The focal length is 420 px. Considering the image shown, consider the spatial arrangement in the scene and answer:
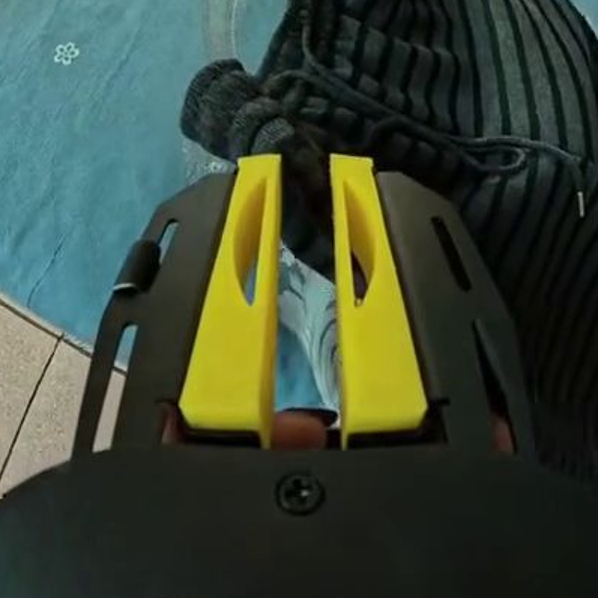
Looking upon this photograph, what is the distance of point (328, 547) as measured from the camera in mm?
54

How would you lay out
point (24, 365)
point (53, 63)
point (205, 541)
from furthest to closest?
point (24, 365)
point (53, 63)
point (205, 541)

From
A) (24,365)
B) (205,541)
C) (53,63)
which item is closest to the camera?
(205,541)

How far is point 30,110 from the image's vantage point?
0.31m

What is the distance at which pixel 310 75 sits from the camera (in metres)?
0.34

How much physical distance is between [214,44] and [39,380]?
0.86 meters

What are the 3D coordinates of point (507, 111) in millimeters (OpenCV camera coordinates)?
(223, -185, 383)

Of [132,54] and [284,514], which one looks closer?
[284,514]

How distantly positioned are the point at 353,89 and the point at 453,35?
0.17 metres

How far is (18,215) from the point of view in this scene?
31.1 centimetres

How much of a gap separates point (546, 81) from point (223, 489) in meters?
0.51

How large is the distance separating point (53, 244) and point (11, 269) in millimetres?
47

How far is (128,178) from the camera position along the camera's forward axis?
33.5 centimetres

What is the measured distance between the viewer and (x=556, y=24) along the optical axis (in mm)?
400

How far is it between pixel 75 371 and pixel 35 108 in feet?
2.39

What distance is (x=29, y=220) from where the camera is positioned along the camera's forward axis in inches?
12.31

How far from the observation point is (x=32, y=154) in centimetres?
31.3

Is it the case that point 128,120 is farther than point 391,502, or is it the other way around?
point 128,120

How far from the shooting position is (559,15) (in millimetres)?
404

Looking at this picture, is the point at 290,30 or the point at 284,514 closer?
the point at 284,514

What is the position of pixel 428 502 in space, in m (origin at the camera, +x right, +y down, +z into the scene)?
(0.018, 0.030, 0.057)

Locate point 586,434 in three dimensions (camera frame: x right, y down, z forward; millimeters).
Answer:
(307, 169, 405)

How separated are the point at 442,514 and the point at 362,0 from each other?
44.3 cm
